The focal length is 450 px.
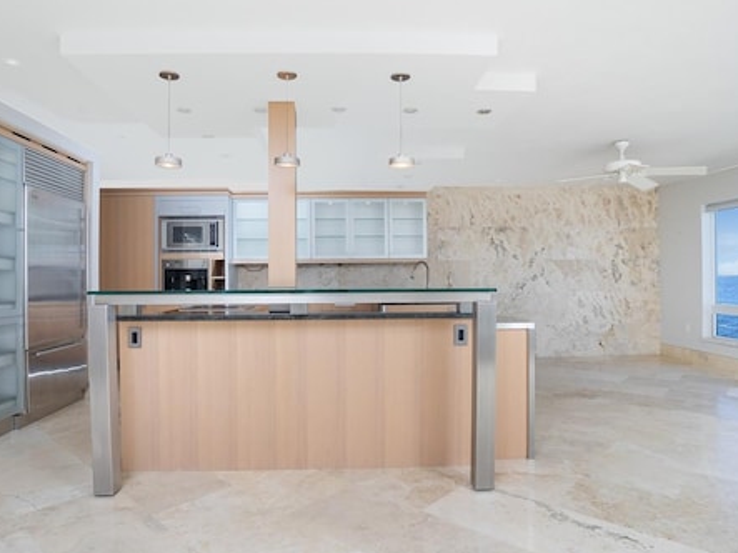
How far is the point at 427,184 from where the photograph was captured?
6485 mm

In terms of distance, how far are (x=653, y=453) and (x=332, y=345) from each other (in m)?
2.24

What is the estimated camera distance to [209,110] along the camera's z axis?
3.36 metres

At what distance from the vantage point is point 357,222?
21.8 feet

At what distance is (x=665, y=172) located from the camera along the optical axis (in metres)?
4.31

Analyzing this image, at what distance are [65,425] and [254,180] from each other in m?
3.73

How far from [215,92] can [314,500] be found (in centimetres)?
260

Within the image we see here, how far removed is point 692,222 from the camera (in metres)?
6.26

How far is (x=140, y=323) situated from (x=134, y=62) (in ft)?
4.93

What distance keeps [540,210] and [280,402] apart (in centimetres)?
552

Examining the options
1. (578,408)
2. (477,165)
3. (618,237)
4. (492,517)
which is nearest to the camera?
(492,517)

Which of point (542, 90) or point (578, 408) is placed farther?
point (578, 408)

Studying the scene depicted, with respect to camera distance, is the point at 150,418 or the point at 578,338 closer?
the point at 150,418

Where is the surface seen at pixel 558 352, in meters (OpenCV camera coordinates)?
(2.87, 1.15, 6.88)

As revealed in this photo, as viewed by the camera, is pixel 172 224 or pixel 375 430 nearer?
pixel 375 430

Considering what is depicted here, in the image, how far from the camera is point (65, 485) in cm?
252

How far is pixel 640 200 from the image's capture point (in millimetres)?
6856

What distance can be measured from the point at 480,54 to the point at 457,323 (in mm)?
1551

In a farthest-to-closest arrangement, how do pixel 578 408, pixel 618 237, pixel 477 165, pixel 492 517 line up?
1. pixel 618 237
2. pixel 477 165
3. pixel 578 408
4. pixel 492 517

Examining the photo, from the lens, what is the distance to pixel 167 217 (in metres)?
6.11

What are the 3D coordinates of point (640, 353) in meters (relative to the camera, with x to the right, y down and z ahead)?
(4.09, 1.17, 6.87)

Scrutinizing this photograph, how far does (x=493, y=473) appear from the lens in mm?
2492

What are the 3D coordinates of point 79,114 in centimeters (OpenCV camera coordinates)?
(-232, -130, 358)
